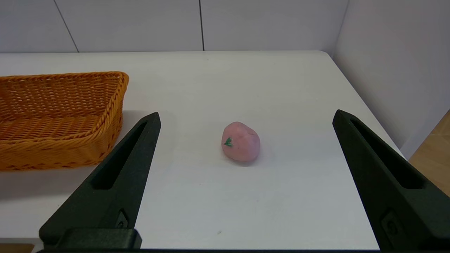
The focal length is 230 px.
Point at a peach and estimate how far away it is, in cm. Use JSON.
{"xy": [241, 141], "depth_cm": 30.7}
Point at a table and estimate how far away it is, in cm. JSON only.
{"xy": [246, 203], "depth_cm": 27.6}
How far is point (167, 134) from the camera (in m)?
0.38
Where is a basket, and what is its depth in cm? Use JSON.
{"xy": [60, 119], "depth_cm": 41.1}
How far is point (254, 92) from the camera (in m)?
0.48
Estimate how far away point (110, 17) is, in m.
0.61
